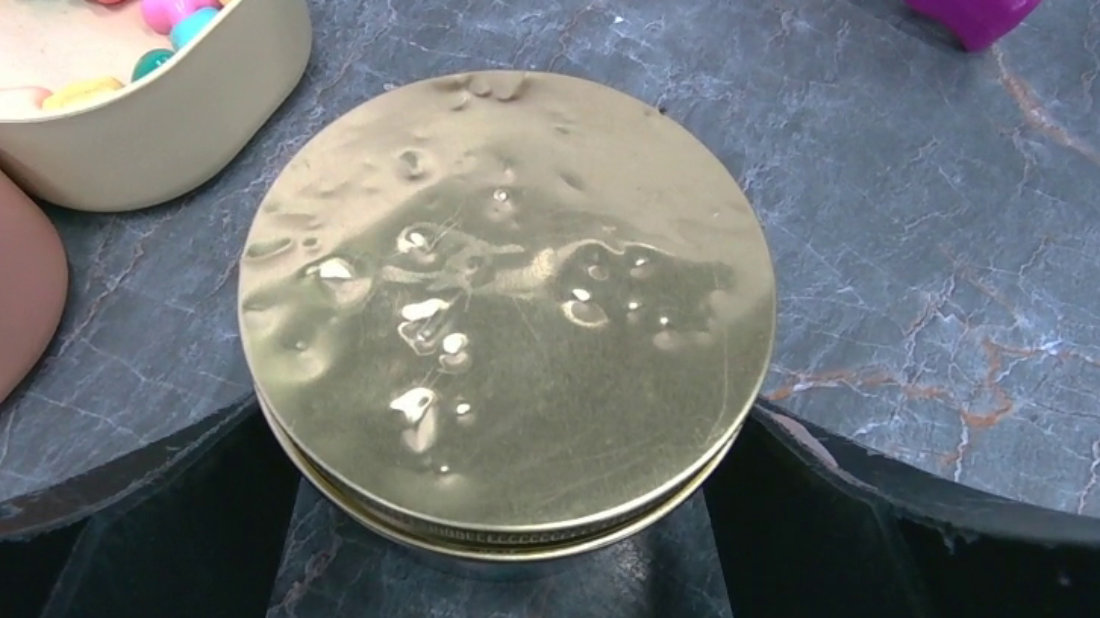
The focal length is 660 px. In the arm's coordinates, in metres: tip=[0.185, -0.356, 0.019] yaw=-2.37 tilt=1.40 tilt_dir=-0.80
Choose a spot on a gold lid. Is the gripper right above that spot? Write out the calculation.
Gold lid: pixel (508, 302)
Going straight down, the gripper lands at: (498, 386)
Gap right in the image ≈ 0.002 m
Gap up in the image ≈ -0.011 m, after correcting for the viewing angle (in raw pixels, the point is above the landing spot)
Image right, in the arm's axes = (cos(yaw), sin(yaw)) = (cos(-2.37), sin(-2.37)) = (-0.717, -0.697)
Image up, in the arm's axes = (-sin(yaw), cos(yaw)) = (0.697, -0.717)
Move = gap right × image right + gap up × image up = 0.002 × (-0.717, -0.697) + (-0.011) × (0.697, -0.717) = (-0.009, 0.006) m
New position = tip + move = (0.185, -0.356) + (-0.009, 0.006) = (0.176, -0.350) m
Length of the move = √((-0.009)² + 0.006²) = 0.011 m
Lined up (within 0.02 m)? 0.011 < 0.02, so yes
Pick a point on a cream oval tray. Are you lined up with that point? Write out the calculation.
Cream oval tray: pixel (115, 155)
Going straight down, the gripper lands at: (498, 386)
Gap right in the image ≈ -0.092 m
Gap up in the image ≈ 0.052 m
Image right, in the arm's axes = (cos(yaw), sin(yaw)) = (cos(-2.37), sin(-2.37)) = (-0.717, -0.697)
Image up, in the arm's axes = (-sin(yaw), cos(yaw)) = (0.697, -0.717)
Move = gap right × image right + gap up × image up = -0.092 × (-0.717, -0.697) + 0.052 × (0.697, -0.717) = (0.102, 0.027) m
New position = tip + move = (0.185, -0.356) + (0.102, 0.027) = (0.287, -0.329) m
Length of the move = √(0.102² + 0.027²) = 0.106 m
Lined up (within 0.02 m)? 0.106 ≥ 0.02, so no
